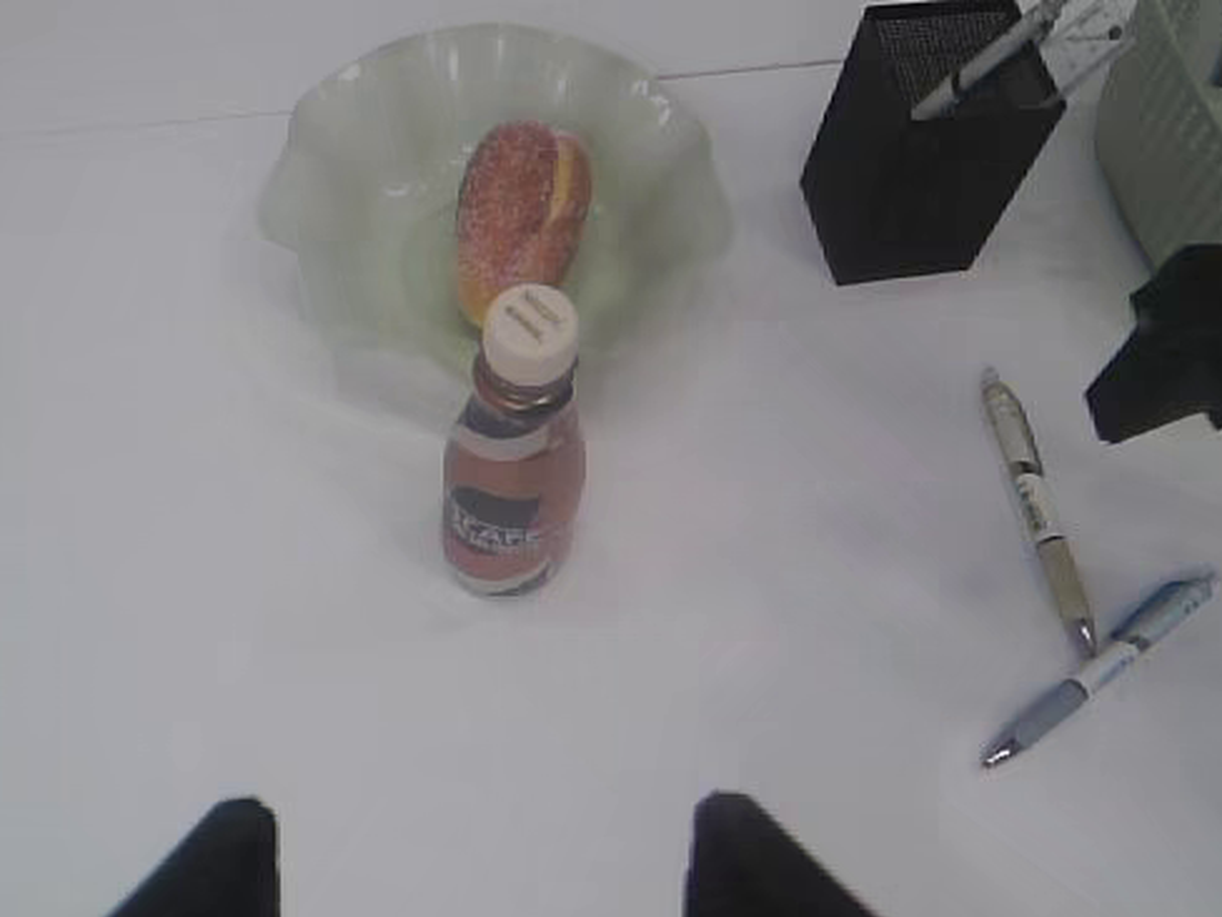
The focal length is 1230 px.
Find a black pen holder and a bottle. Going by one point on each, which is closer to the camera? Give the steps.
Black pen holder: at (922, 164), depth ≈ 55.2 cm
Bottle: at (514, 452), depth ≈ 45.0 cm
Depths: 45.0 < 55.2
Closer: bottle
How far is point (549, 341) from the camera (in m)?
0.408
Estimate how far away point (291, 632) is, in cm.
53.7
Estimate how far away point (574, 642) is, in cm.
53.7
